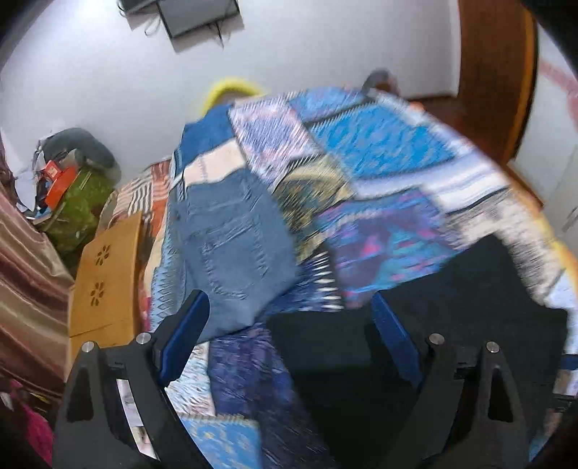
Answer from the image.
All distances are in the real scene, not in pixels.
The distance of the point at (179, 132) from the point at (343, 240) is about 1.368 m.
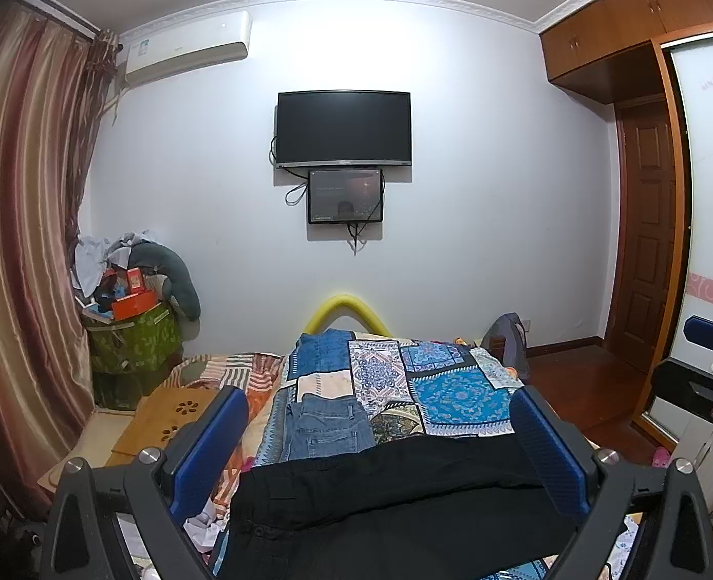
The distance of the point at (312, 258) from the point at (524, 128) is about 1.551 m.
